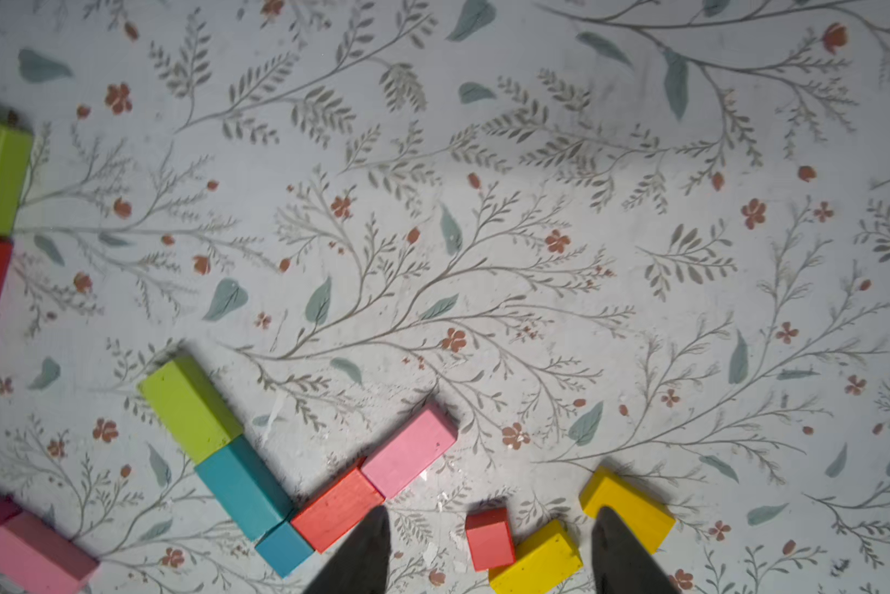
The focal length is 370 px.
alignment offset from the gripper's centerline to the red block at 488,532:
1 cm left, then 15 cm down
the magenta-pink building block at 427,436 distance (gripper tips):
15 cm
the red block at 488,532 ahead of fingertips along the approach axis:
10 cm
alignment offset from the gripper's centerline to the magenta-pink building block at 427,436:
5 cm left, then 8 cm down
